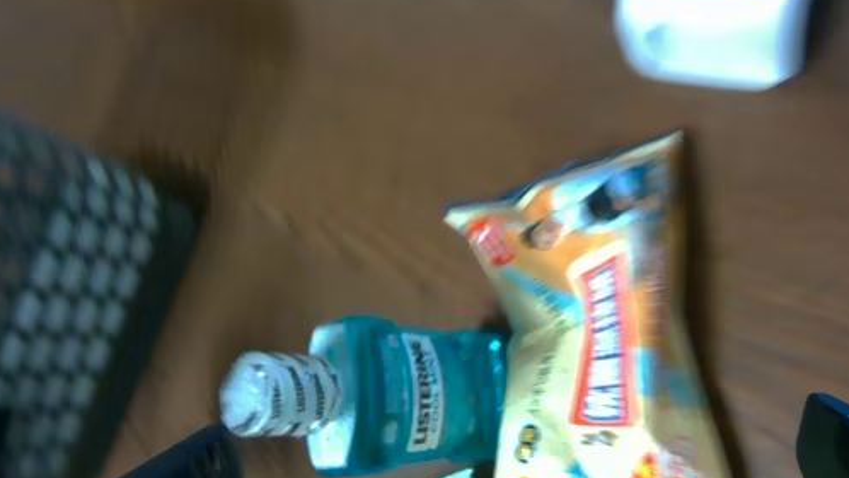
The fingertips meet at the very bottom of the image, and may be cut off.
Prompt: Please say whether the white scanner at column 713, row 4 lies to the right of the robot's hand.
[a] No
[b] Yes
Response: b

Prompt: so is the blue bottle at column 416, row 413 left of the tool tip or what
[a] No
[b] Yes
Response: b

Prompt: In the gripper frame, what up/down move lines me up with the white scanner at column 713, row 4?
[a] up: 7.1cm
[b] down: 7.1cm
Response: a

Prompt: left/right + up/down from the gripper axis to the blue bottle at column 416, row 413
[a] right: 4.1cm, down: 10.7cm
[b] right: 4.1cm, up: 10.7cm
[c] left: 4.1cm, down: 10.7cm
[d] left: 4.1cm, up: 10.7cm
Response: c

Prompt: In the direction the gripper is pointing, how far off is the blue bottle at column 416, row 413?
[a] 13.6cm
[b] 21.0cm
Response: a

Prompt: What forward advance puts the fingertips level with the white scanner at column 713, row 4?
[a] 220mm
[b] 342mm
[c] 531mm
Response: a

